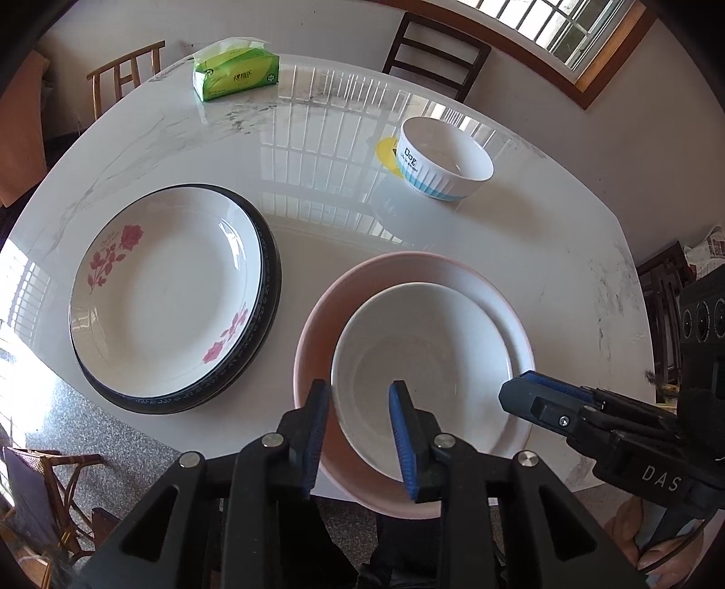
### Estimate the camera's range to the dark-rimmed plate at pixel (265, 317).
About 17.8 centimetres

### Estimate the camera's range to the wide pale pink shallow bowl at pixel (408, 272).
About 16.1 centimetres

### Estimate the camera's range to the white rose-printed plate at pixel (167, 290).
About 18.2 centimetres

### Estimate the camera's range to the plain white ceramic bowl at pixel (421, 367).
About 16.9 centimetres

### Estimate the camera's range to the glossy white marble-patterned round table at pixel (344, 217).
About 25.9 centimetres

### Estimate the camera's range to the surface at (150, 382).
About 14.8 centimetres

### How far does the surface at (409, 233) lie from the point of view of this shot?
About 27.0 centimetres

